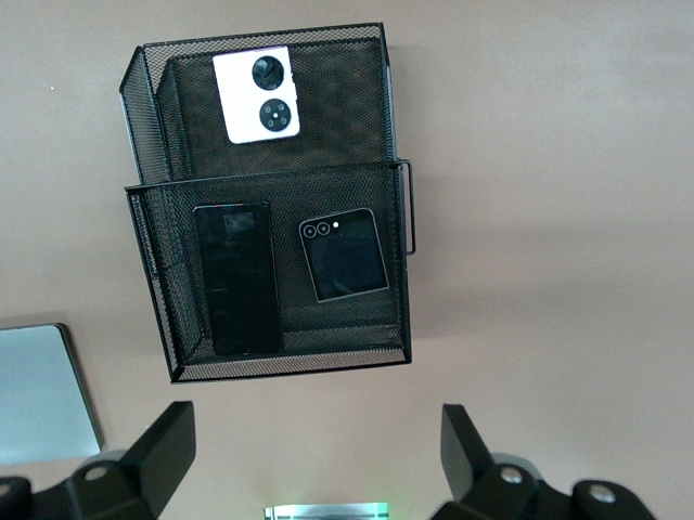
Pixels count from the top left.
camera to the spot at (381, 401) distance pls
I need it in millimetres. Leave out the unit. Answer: 606
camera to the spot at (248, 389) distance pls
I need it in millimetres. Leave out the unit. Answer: 600
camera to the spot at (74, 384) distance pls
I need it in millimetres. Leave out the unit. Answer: 591
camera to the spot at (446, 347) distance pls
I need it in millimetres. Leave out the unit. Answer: 583
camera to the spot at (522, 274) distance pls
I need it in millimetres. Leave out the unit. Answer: 555
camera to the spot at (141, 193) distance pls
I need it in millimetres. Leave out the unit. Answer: 389
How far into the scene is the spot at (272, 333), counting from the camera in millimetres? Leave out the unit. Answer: 432
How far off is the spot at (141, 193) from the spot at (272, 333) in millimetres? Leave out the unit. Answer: 184
